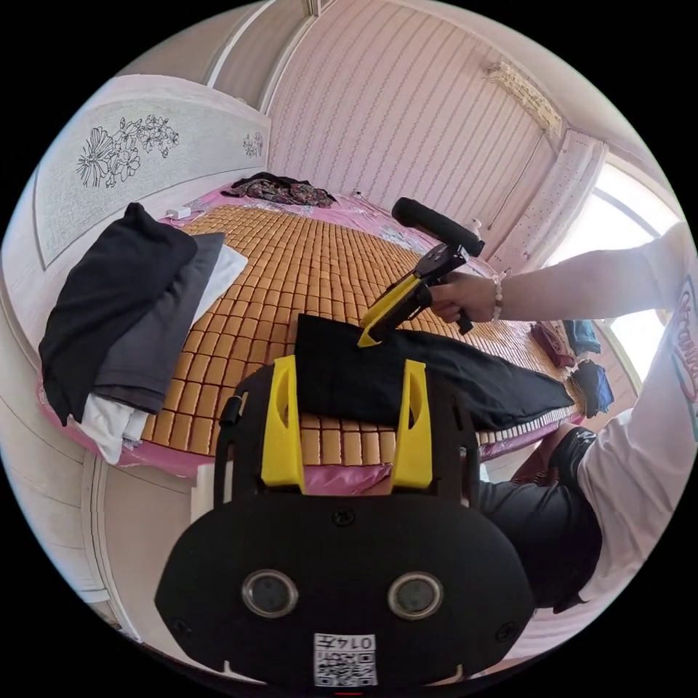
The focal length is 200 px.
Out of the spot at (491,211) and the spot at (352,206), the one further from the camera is the spot at (491,211).
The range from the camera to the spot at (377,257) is 63.9 centimeters.
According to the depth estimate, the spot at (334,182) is 146.3 centimeters from the camera.
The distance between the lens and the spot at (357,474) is 23.4 centimeters.
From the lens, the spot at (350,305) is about 40.1 centimeters away.
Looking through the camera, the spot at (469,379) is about 36.9 centimeters away.
